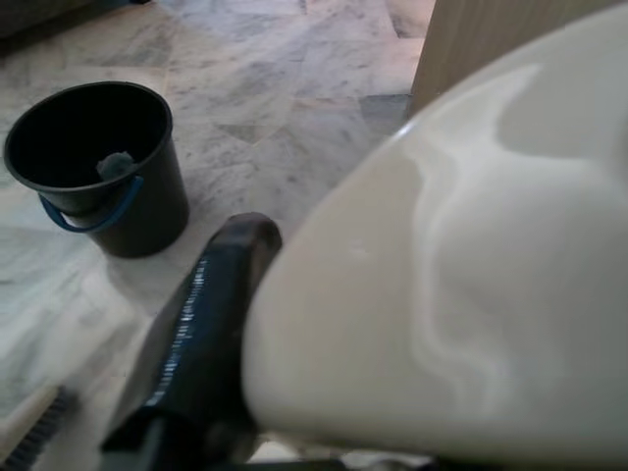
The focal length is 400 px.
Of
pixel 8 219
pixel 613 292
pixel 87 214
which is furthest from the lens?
pixel 8 219

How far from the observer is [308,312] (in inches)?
3.58

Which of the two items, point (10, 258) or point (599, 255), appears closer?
point (599, 255)

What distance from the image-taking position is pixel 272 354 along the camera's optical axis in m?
0.091

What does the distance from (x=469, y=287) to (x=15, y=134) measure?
2.879 feet

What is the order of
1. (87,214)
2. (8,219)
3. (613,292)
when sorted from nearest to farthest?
(613,292) → (87,214) → (8,219)

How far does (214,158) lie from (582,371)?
107.8cm

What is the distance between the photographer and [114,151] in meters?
0.924

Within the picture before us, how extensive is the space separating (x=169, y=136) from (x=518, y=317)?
736mm

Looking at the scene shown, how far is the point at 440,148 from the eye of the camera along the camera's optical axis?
9.6cm

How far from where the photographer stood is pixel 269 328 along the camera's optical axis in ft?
0.314

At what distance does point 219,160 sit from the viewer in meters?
1.072

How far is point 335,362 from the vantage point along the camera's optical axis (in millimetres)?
84

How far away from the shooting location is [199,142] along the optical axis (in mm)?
1109

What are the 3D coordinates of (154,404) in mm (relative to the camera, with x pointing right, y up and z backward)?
(-38, -42, -96)

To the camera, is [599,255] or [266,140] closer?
[599,255]

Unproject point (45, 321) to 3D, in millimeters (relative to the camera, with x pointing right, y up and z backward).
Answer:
(-556, -190, -821)

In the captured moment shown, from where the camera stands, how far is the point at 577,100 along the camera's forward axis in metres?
0.110

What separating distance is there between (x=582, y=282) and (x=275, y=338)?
0.211 ft

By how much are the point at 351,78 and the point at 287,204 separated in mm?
561

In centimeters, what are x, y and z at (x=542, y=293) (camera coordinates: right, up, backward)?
(4.4, -1.2, -7.6)

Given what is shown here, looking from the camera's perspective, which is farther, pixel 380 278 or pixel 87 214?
pixel 87 214

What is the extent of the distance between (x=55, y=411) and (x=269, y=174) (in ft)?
2.214
